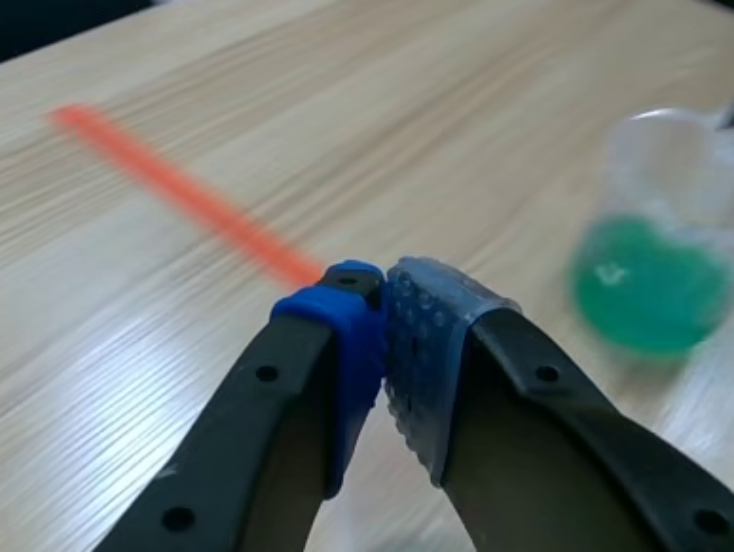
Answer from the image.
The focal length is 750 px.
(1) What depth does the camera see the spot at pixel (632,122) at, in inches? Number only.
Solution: 14.2
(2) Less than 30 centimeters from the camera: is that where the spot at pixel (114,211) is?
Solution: No
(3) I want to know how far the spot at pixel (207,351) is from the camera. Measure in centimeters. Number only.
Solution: 32.6
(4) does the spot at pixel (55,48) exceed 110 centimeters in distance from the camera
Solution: No
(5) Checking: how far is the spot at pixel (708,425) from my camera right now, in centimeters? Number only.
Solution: 34.4
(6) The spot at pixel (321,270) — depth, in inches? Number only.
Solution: 14.7
